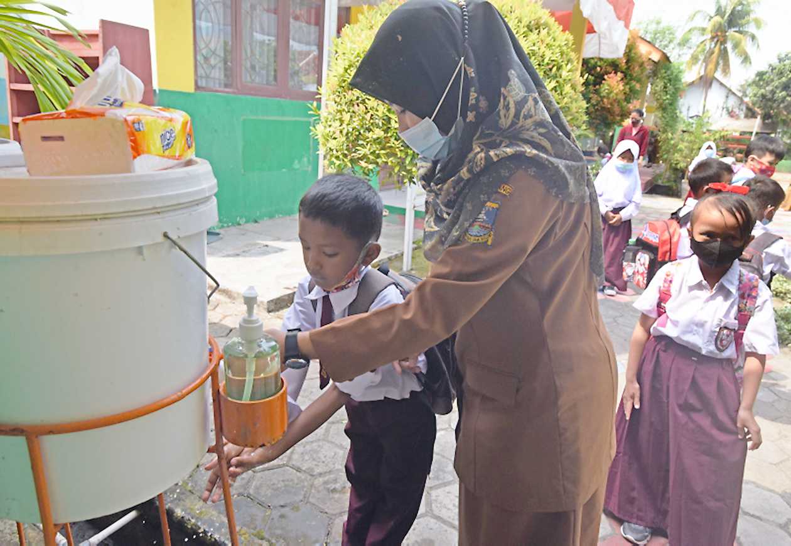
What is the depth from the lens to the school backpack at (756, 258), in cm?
294.7
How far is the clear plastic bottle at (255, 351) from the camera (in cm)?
118.4
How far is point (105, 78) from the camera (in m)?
1.13
